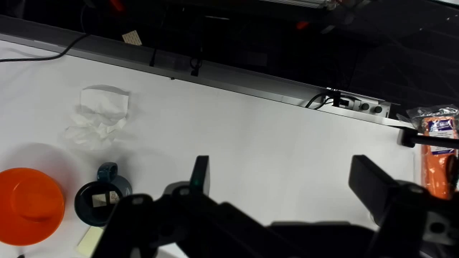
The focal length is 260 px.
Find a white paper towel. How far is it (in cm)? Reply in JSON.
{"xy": [99, 119], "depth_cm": 64.7}
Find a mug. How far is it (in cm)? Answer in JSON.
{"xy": [99, 194], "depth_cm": 57.3}
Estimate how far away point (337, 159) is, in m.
0.738
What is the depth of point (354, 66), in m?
1.553
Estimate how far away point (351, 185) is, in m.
0.160
